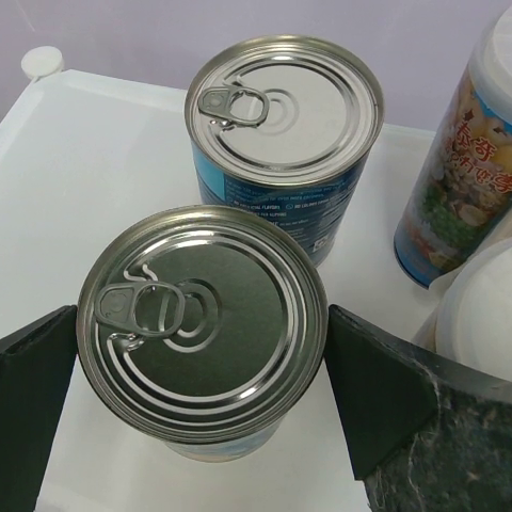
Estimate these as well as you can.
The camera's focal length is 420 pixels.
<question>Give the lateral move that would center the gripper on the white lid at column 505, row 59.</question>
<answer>Roughly 10.3 cm to the right for the white lid at column 505, row 59.</answer>
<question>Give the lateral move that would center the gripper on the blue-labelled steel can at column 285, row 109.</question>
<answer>Roughly 3.7 cm to the right for the blue-labelled steel can at column 285, row 109.</answer>
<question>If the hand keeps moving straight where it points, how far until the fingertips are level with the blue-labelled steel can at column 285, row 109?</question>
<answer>About 8.9 cm.</answer>
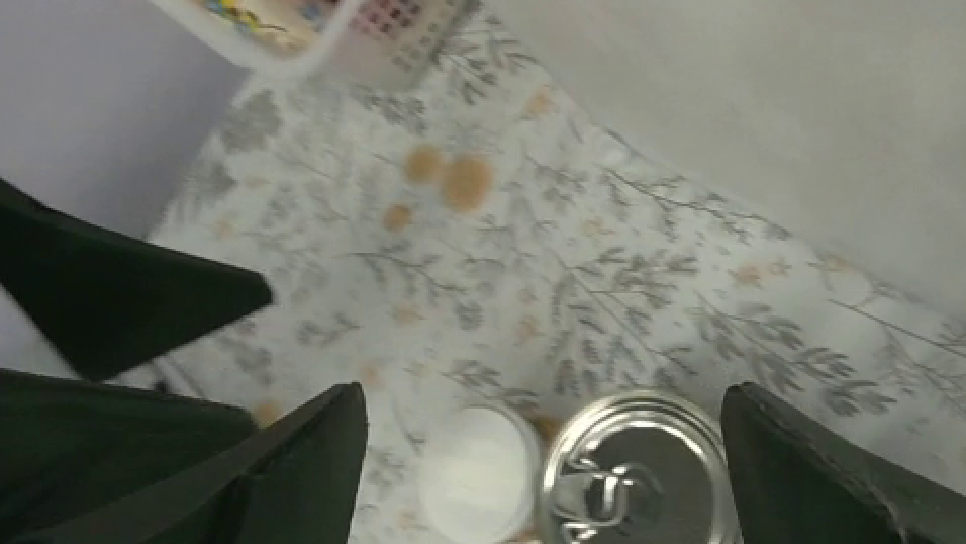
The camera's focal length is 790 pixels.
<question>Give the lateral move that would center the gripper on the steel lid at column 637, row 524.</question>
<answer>Roughly 3.4 cm to the right for the steel lid at column 637, row 524.</answer>
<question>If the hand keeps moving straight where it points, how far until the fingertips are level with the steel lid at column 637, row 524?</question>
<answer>About 4.4 cm.</answer>
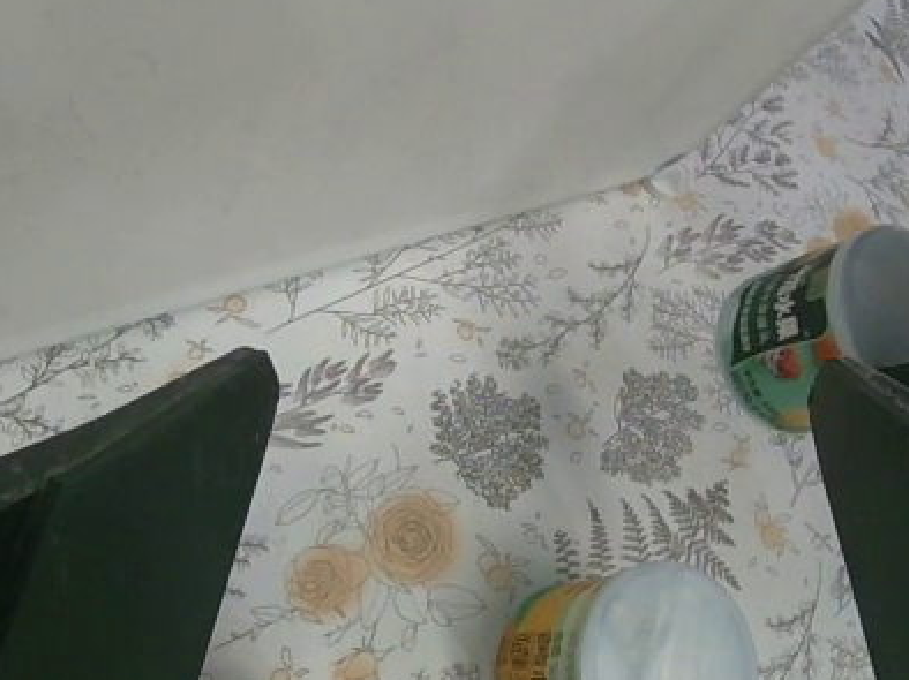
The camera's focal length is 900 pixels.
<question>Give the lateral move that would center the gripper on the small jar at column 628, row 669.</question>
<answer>Roughly 3.0 cm to the right for the small jar at column 628, row 669.</answer>
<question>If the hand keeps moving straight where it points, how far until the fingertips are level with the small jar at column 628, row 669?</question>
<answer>About 1.0 cm.</answer>
